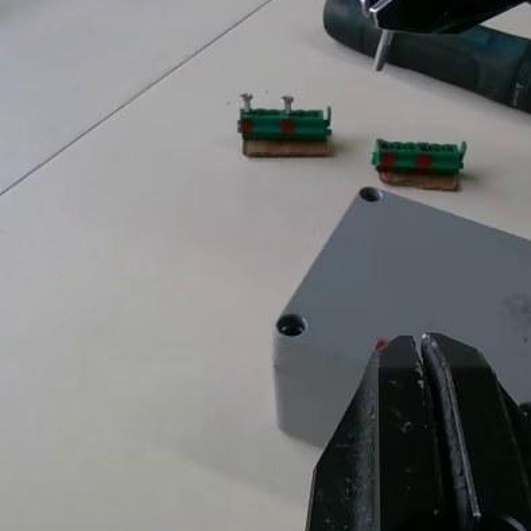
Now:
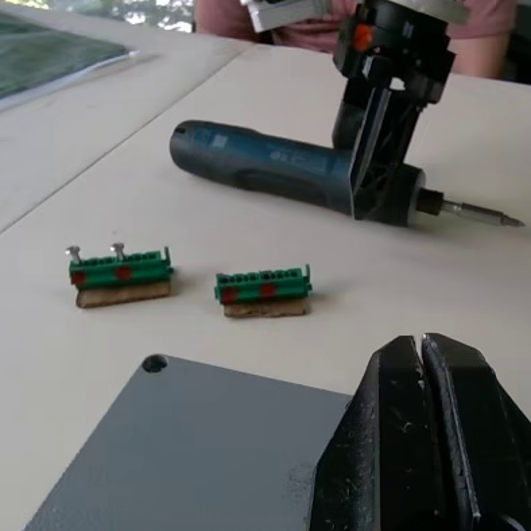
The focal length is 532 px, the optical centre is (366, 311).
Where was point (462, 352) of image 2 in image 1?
on the gripper
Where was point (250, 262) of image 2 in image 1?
[403, 135]
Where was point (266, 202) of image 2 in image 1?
[414, 80]
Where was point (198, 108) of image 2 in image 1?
out of view
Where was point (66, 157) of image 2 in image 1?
[216, 14]
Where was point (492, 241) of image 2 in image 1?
out of view
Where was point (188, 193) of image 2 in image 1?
[337, 62]
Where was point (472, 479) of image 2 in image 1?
on the gripper
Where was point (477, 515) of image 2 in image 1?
on the gripper
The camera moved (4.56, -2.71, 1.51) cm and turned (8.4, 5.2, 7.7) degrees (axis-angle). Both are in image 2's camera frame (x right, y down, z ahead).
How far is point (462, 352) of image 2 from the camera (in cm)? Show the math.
Match in image 1: it moves with the camera, so can't triangulate
Depth by eye ≈ 7.8 cm
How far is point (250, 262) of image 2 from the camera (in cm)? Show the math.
Match in image 1: (403, 135)
Lens distortion: small
With the camera's turn undone = (403, 135) rotated by (-8.4, -5.2, -7.7) degrees = (336, 218)
Parallax in x = 336 - 250 = 86 px
Pixels from centre = 336 - 366 = -30 px
Depth = (focal length · move right - pixels from centre · move ahead) / parallax = (532 · 4.56 - (-30) · 1.51) / 86 = (2425.92 - (-45.3)) / 86 = 2471.22 / 86 = 28.7 cm
